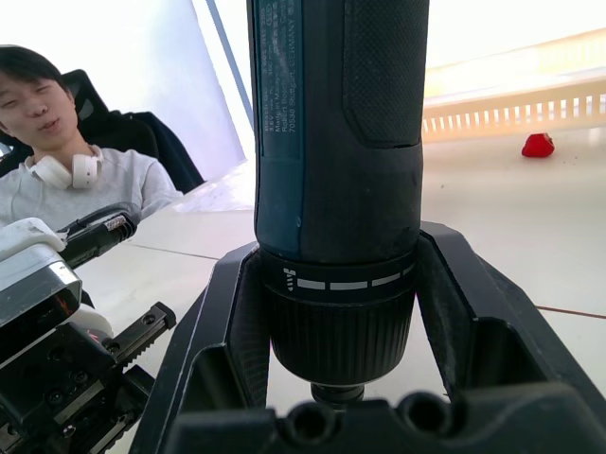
1. Guess how far the person @ x=58, y=143 is from the lens. Roughly is fine.
34 inches
2. Guess how far the surface at x=433, y=253 is from the lens. Roughly is fine.
3 inches
3. Guess how far the surface at x=78, y=385 is from the lens. Roughly is fine.
6 inches
4. Guess how far the surface at x=309, y=131 is from the lens. Roughly is fine.
3 inches
